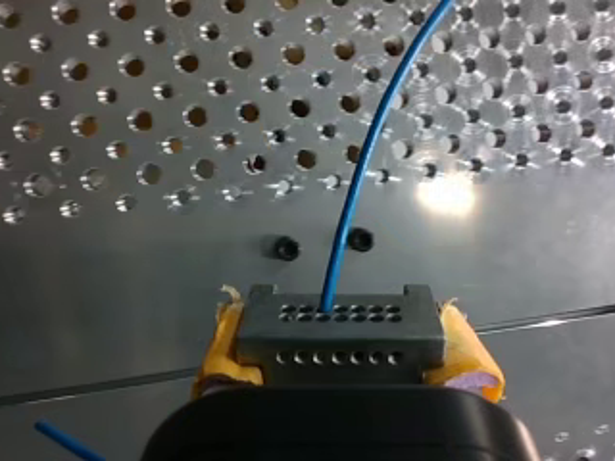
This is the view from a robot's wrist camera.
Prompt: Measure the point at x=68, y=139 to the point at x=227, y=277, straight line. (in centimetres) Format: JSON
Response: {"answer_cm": 7.7}

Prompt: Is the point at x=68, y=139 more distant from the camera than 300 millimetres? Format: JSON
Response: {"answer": false}

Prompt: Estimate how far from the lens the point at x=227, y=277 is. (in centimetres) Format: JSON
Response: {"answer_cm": 23.0}

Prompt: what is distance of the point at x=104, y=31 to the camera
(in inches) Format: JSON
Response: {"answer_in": 8.5}

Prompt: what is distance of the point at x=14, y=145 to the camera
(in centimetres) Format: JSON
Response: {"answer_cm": 21.6}

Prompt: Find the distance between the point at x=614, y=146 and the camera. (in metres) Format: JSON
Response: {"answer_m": 0.245}

